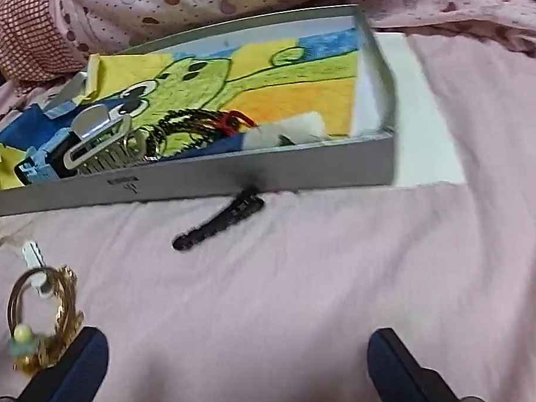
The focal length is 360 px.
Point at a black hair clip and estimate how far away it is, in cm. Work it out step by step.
Location: (248, 202)
Edges: (177, 250), (258, 196)
Span in the image = √((258 - 177)² + (250 - 196)²) = 97 px
Physical span ≈ 5.5 cm
Distance = focal length · physical span / span in the image = 360 · 5.5 / 97 = 20.4 cm
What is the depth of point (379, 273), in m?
0.152
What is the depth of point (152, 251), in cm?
20.3
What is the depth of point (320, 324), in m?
0.145
